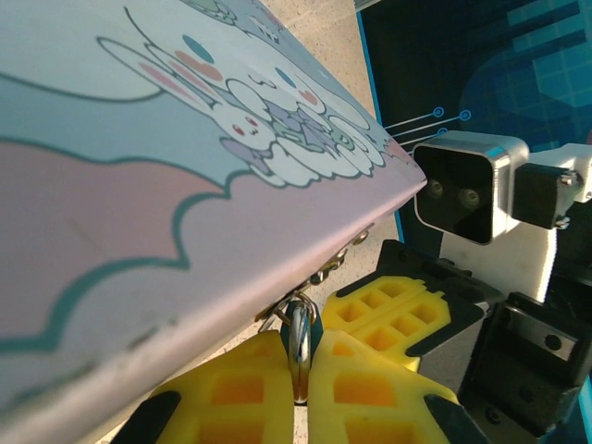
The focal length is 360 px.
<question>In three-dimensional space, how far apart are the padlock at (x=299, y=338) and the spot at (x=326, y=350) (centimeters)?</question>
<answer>0.8 centimeters</answer>
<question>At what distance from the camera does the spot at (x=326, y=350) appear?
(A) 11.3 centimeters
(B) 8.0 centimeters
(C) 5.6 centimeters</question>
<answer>B</answer>
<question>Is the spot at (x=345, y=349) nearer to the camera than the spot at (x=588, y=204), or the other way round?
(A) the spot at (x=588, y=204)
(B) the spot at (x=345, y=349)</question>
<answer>B</answer>
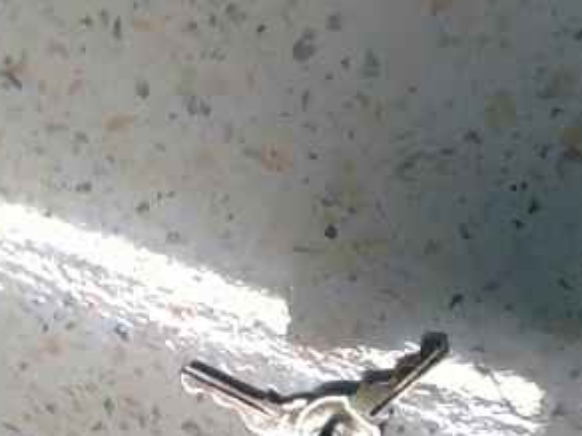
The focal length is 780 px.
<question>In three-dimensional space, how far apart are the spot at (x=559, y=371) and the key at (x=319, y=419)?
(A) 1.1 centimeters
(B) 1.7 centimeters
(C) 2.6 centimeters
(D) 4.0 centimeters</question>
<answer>D</answer>
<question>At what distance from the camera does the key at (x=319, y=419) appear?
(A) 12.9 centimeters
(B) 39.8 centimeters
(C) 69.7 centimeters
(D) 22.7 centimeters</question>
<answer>A</answer>
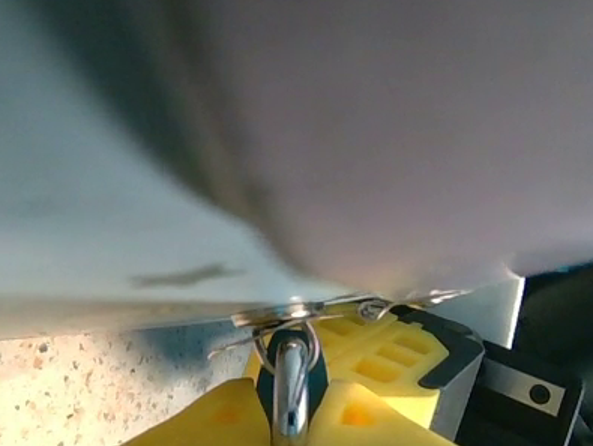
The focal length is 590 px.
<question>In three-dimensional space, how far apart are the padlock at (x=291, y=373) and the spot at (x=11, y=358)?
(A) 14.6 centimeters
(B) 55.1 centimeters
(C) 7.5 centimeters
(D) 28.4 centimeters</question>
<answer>C</answer>
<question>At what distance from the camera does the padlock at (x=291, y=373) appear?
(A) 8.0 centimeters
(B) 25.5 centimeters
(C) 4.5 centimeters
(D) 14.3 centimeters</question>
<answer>A</answer>
